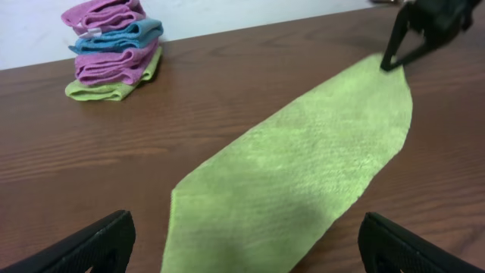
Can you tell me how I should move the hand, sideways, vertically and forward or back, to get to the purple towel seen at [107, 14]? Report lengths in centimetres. 21.9 cm to the left, then 7.6 cm up, then 36.4 cm forward
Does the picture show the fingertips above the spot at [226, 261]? yes
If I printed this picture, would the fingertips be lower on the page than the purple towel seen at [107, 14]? yes
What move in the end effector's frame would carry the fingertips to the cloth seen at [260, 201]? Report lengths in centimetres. 1.6 cm to the right, then 8.9 cm down, then 11.7 cm forward
